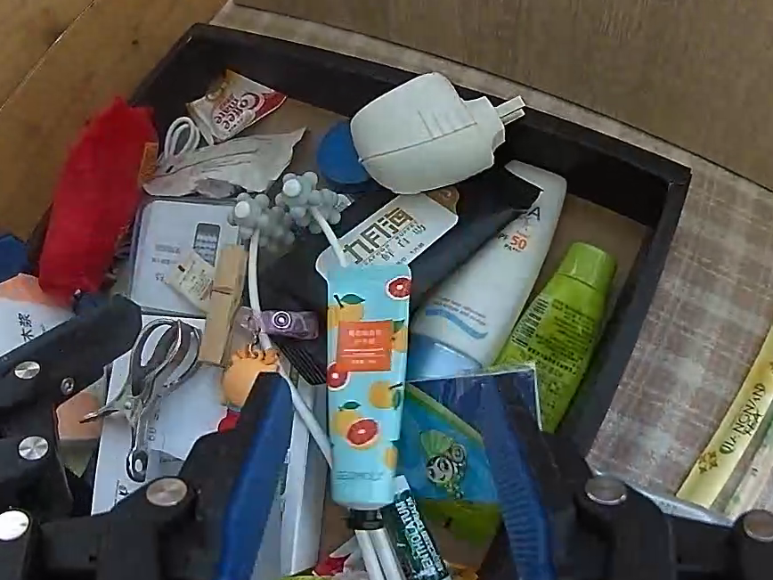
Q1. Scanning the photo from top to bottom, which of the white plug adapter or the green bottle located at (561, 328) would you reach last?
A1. the green bottle

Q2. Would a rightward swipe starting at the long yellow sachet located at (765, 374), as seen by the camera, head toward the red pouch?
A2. no

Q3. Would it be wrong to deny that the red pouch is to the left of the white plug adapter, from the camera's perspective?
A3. yes

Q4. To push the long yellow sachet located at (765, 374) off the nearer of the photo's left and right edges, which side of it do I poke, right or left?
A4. left

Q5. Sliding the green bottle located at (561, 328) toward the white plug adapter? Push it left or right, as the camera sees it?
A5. left

